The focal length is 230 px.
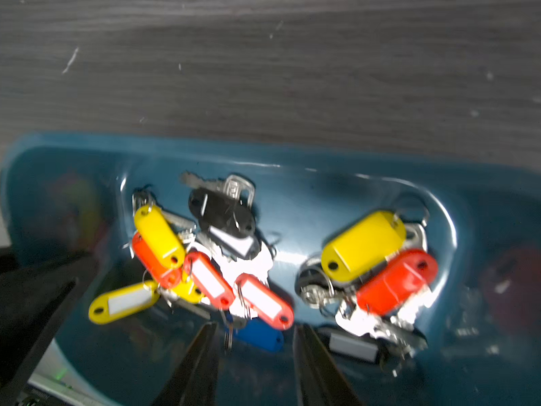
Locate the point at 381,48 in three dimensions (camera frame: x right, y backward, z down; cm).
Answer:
(5.1, -10.6, -6.6)

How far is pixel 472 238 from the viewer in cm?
11.9

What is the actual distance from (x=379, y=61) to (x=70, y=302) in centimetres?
20.7

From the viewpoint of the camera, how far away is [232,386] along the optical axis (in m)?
0.15

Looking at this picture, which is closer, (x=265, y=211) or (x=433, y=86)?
(x=433, y=86)

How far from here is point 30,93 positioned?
0.16 m

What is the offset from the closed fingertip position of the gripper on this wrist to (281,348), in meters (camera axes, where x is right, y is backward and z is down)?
(0.010, -0.076, 0.051)

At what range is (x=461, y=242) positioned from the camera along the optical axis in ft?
0.40

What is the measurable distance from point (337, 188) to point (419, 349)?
4.26 inches

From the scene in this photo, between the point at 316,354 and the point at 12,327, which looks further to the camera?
the point at 12,327

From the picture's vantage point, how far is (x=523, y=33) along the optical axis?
0.09 m

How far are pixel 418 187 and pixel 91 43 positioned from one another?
0.21 metres

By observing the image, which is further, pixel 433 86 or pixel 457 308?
pixel 457 308

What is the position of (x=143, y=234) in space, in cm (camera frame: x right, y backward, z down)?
(-8.9, -15.6, 2.1)

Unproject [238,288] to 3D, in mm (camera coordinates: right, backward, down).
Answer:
(-23, -159, 56)

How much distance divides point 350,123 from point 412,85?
0.03 m

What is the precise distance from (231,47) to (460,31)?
0.341 ft

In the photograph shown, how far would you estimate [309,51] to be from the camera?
0.11 meters

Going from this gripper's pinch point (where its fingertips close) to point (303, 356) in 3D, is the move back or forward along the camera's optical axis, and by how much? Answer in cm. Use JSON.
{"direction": "back", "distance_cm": 1.9}

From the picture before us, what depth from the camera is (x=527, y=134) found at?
0.10 meters

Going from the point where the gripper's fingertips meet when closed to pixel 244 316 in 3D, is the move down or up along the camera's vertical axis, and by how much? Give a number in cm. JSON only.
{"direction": "down", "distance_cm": 2.7}

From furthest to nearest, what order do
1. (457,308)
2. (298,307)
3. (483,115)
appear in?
(298,307)
(457,308)
(483,115)

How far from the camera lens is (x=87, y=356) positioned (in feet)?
0.48

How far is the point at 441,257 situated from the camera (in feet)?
0.42

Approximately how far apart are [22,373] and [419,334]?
220 mm

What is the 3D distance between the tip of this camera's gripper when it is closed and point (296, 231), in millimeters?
62

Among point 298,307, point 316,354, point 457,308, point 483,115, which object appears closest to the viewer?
point 316,354
